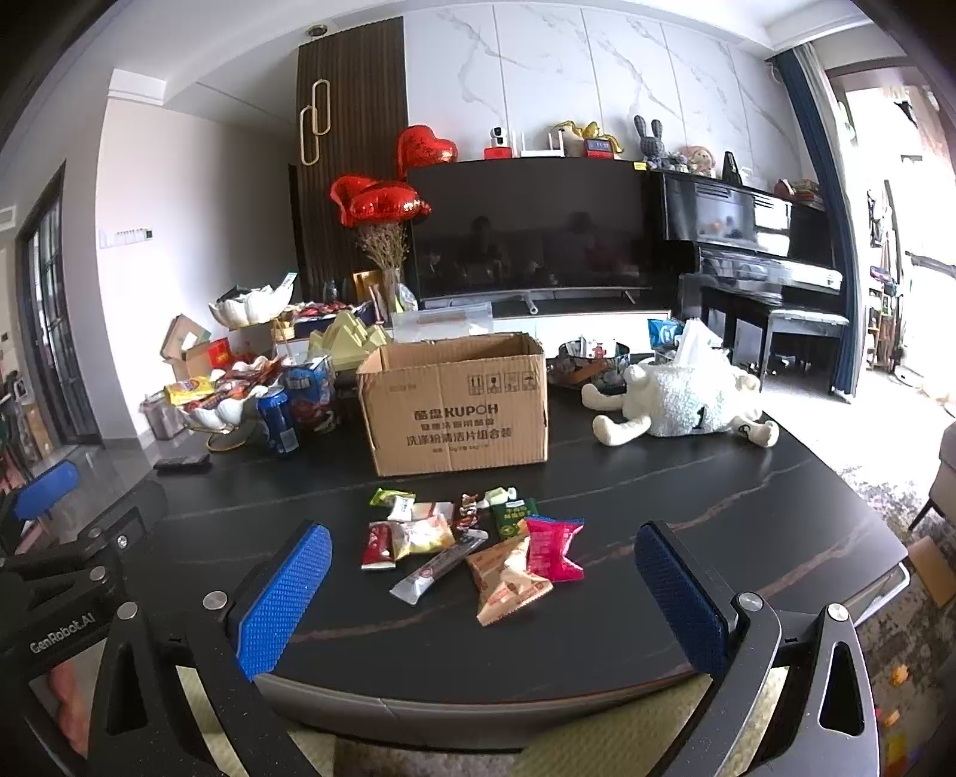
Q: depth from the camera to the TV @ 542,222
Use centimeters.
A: about 165.1 centimeters
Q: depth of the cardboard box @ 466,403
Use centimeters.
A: about 44.2 centimeters
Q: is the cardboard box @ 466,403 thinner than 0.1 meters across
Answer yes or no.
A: no
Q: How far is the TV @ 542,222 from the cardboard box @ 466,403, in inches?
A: about 61.3 inches
